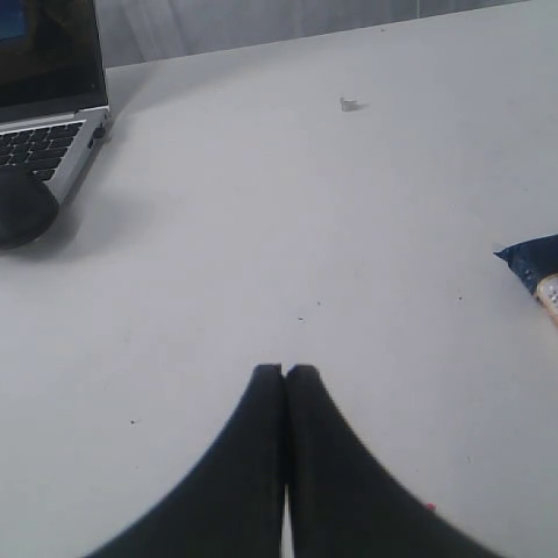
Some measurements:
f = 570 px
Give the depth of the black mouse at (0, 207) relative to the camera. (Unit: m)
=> about 0.402m
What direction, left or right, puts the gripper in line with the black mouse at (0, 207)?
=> left
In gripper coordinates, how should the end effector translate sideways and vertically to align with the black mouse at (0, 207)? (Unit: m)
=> left 0.194m, down 0.039m
